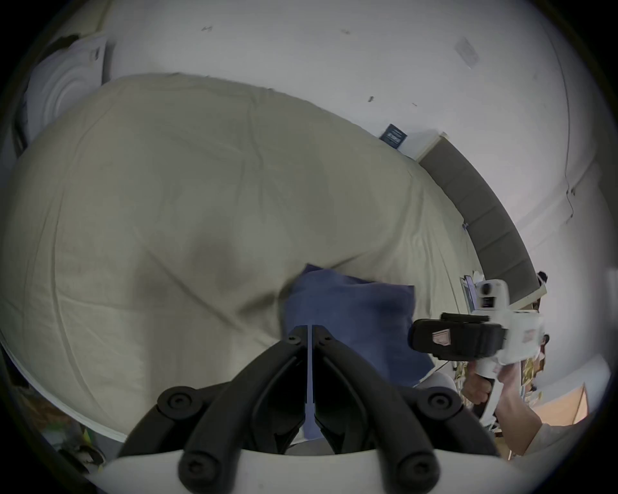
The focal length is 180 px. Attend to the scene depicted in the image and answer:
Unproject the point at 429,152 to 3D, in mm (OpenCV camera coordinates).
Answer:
(869, -686, 1023)

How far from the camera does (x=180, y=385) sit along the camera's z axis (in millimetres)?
107

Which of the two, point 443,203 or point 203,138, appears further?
point 443,203

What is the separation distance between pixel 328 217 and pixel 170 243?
239 mm

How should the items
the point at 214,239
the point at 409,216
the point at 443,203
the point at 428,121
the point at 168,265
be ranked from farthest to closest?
1. the point at 428,121
2. the point at 443,203
3. the point at 409,216
4. the point at 214,239
5. the point at 168,265

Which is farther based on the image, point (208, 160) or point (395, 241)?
point (395, 241)

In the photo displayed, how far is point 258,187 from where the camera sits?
0.268 meters

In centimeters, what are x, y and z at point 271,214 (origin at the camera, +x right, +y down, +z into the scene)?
(-5.3, -4.7, 25.4)

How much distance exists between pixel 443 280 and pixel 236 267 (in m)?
0.522

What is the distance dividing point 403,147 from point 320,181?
46.33 inches

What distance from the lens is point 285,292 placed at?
0.207m

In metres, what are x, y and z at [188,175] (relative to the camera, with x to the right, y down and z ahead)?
(-0.178, -0.106, 0.218)

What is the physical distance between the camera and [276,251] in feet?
0.750

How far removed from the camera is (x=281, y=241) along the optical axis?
0.783 ft

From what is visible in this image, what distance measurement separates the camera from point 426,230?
1.659ft

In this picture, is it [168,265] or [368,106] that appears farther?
[368,106]

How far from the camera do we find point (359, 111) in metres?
0.875

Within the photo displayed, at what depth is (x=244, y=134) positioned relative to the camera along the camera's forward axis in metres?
0.326

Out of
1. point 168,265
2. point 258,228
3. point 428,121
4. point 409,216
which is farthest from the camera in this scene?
point 428,121

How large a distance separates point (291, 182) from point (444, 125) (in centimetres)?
142.3

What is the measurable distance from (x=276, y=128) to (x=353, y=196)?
26.7 cm

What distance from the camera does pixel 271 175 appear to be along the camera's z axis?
0.969 feet

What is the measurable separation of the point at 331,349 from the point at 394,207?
18.60 inches
